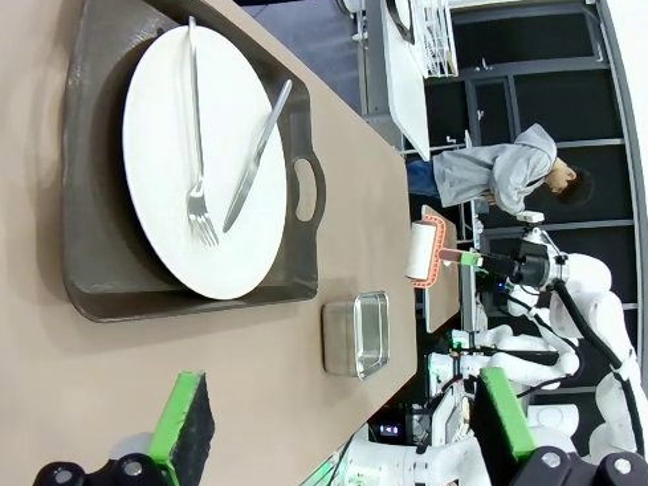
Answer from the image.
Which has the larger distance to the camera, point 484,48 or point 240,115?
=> Point 484,48
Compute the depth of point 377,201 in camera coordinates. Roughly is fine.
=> Around 1.0m
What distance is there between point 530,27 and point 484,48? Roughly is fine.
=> Around 0.5m
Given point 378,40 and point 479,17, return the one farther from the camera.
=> Point 479,17
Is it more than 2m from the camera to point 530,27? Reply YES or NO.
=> YES
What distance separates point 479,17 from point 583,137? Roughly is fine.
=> Around 1.6m
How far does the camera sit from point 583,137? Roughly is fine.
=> Around 3.8m
